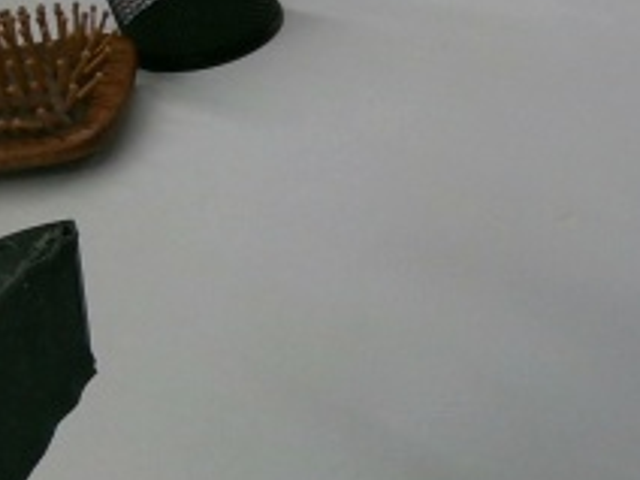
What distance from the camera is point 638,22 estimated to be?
0.921 feet

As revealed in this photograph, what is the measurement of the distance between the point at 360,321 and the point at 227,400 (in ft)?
0.138

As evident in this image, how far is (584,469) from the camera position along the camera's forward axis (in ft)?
0.485

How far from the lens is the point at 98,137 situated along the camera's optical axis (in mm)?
251

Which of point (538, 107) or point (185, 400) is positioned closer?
point (185, 400)

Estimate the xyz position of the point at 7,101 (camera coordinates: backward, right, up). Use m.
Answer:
(-0.254, -0.122, 0.054)

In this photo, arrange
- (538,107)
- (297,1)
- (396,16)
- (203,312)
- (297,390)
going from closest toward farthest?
1. (297,390)
2. (203,312)
3. (538,107)
4. (396,16)
5. (297,1)

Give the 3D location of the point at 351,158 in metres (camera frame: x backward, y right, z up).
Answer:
(-0.239, 0.012, 0.030)

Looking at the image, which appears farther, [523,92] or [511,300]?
[523,92]

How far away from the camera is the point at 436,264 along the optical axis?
19.7 cm

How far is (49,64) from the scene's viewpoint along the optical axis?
0.269m

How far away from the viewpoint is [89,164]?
0.259 meters

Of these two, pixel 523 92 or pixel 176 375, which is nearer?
pixel 176 375

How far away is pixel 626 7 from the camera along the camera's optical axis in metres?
0.292

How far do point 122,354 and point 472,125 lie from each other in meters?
0.147

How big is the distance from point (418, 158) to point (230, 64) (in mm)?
115

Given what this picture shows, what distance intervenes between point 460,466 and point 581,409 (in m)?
0.033

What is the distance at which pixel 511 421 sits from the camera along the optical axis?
0.158m

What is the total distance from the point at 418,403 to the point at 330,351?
1.09 inches

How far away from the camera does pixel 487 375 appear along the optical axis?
168 millimetres

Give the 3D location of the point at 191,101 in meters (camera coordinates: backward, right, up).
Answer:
(-0.282, -0.055, 0.060)

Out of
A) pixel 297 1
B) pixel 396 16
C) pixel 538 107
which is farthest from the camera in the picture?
pixel 297 1
